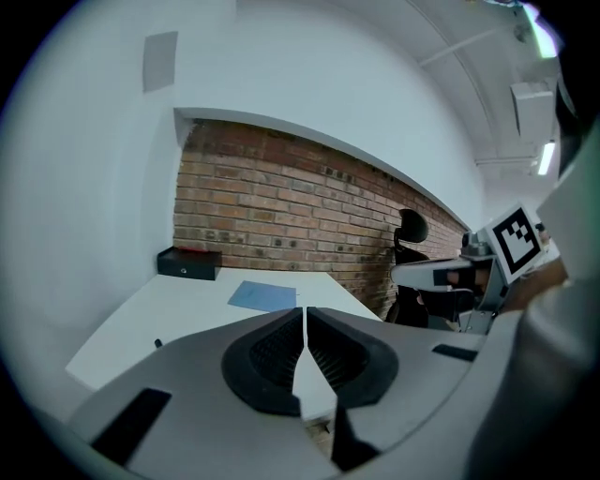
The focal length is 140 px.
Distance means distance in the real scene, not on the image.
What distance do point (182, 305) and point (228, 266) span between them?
1.058 feet

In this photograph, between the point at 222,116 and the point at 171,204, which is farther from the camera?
the point at 171,204

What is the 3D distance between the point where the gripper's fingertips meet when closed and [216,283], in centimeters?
50.4

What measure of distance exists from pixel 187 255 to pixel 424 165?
153.0 cm

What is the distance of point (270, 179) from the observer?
2.058ft

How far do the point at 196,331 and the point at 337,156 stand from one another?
0.927m

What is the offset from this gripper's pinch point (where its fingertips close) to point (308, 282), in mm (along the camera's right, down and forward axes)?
(24, 150, 523)

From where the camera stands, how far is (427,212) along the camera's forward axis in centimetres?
109.6

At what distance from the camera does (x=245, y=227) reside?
2.058ft

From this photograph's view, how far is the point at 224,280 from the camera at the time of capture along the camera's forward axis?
508mm

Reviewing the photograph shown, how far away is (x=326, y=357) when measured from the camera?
0.078 meters

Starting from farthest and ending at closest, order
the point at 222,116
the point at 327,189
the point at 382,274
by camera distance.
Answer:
the point at 382,274, the point at 327,189, the point at 222,116

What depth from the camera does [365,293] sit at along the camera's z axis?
0.959m

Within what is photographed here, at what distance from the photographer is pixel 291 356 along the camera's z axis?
0.083 meters

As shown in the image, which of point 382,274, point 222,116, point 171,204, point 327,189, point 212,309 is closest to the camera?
point 212,309

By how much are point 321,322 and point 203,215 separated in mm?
673

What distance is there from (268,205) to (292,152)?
29.4 cm

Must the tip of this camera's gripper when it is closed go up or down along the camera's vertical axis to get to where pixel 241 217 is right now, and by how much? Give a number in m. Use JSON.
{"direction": "up", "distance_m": 0.147}

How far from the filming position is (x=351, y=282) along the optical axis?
888mm

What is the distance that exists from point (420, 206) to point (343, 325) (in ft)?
4.755

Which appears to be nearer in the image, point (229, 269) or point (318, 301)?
point (318, 301)

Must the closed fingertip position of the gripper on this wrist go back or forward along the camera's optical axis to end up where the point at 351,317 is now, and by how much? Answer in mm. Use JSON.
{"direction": "back", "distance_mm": 26}

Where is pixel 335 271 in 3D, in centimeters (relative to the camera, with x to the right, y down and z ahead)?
(19.9, 19.9, 82.9)

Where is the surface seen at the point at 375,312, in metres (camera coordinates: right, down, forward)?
(0.630, 0.639, 1.058)

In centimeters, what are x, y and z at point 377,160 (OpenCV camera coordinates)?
(40.6, -41.9, 65.7)

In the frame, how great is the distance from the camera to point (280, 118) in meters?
0.454

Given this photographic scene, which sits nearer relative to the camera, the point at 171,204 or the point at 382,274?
the point at 171,204
